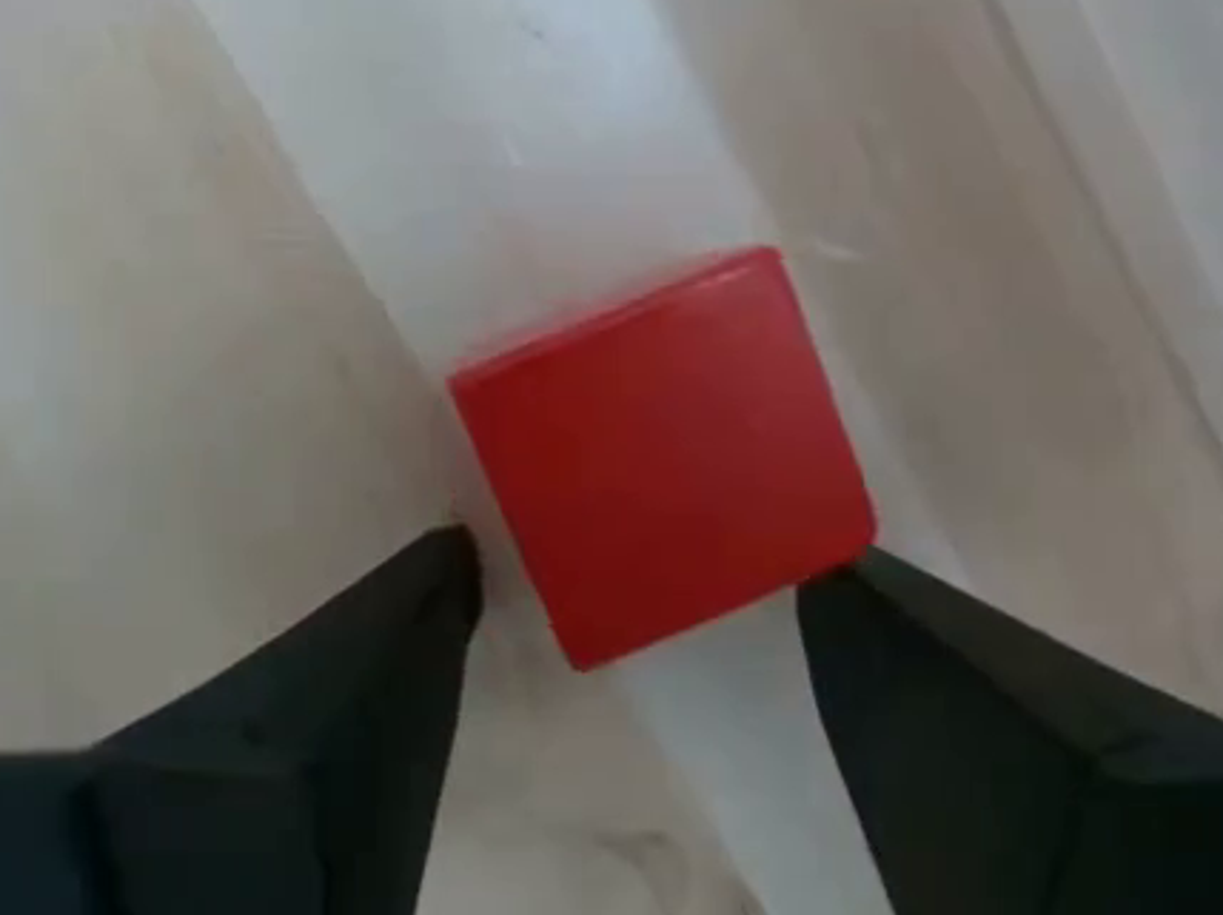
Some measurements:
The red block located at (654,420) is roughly 3.2 cm across.
